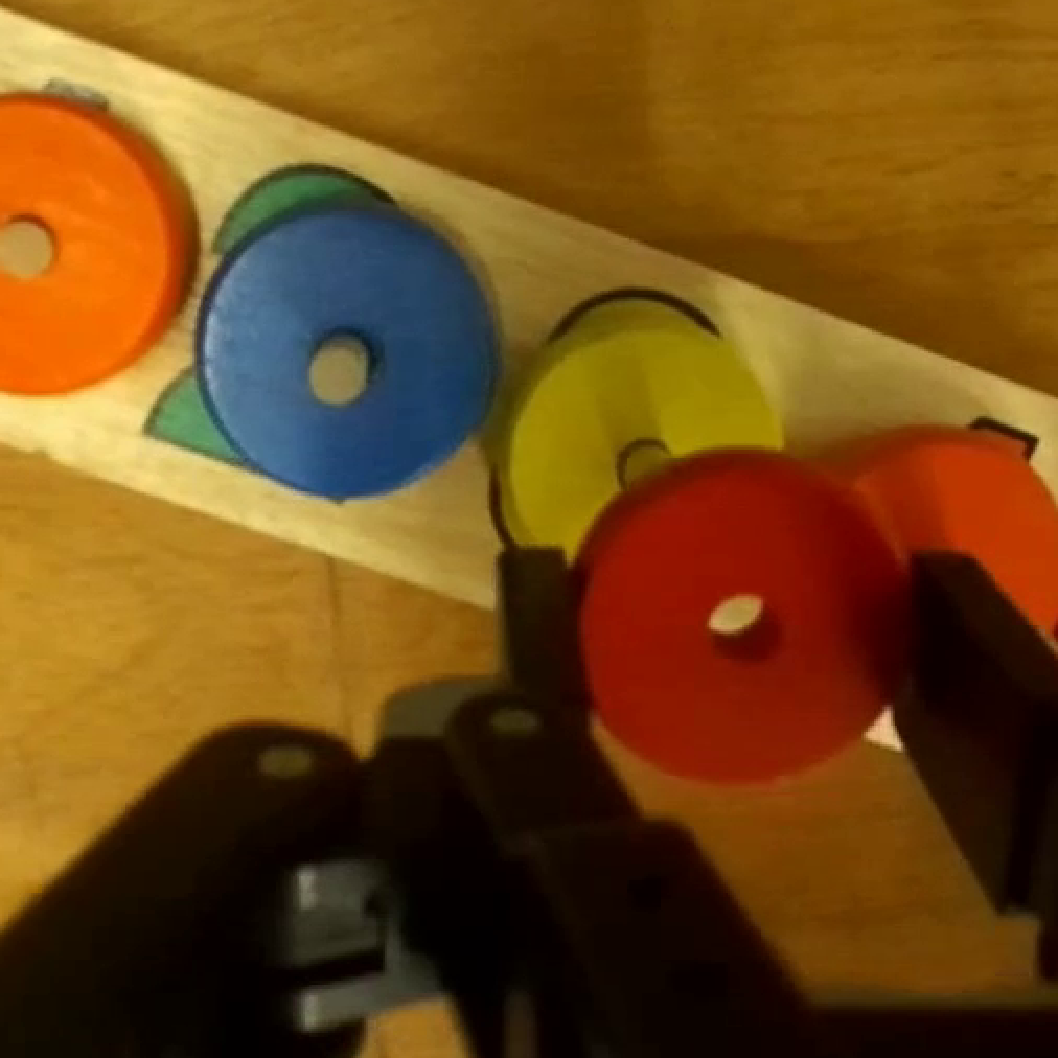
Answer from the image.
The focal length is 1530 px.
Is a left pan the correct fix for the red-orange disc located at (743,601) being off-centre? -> no
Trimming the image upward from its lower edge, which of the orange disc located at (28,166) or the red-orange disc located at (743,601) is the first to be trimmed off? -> the red-orange disc
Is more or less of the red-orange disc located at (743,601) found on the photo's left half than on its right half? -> less
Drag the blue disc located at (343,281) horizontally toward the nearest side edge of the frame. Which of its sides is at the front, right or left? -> left
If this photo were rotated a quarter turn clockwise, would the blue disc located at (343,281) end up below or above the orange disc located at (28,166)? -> below
